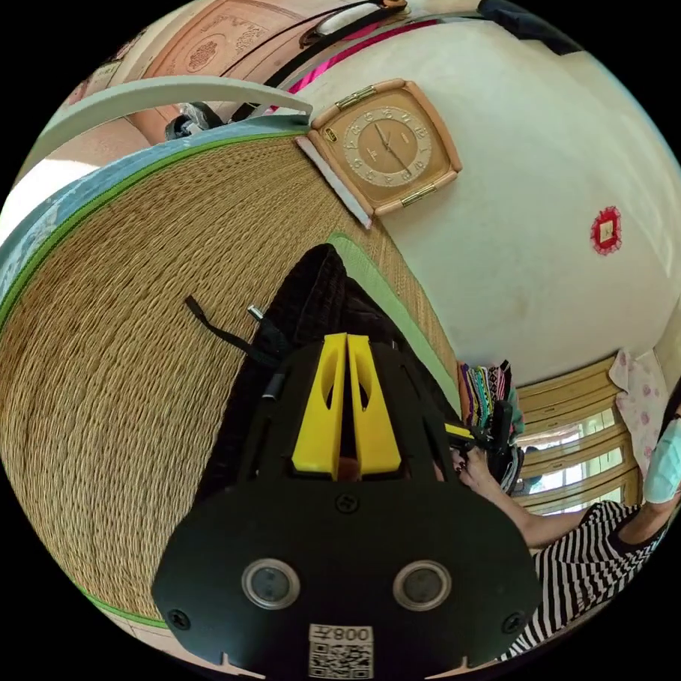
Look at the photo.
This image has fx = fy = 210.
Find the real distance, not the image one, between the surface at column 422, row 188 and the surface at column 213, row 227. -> 68.2 cm
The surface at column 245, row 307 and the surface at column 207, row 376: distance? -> 10.5 cm
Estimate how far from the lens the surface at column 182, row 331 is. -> 19.3 cm
